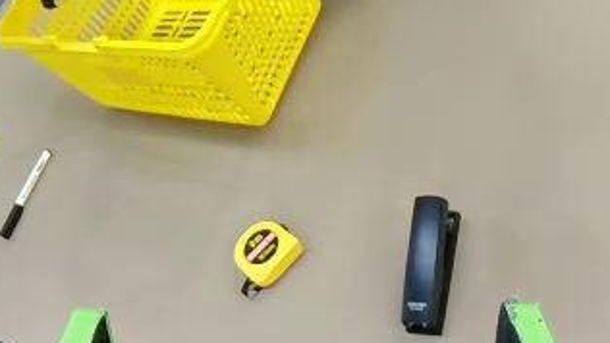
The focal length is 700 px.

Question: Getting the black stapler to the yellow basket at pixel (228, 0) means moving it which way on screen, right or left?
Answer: left

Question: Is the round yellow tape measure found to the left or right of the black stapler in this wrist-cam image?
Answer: left

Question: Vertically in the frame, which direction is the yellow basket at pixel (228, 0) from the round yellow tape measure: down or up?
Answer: up

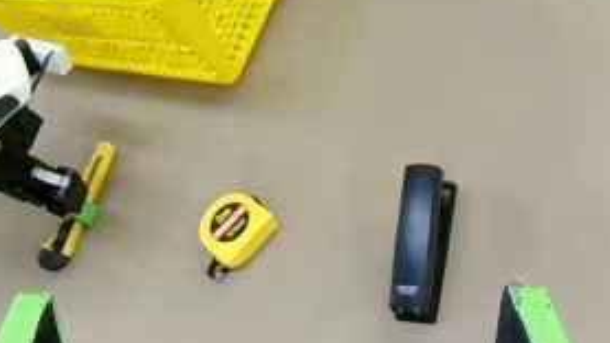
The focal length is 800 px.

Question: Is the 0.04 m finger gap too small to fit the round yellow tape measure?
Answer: yes

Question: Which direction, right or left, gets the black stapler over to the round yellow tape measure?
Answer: left

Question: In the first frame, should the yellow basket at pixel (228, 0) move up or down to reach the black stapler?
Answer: down

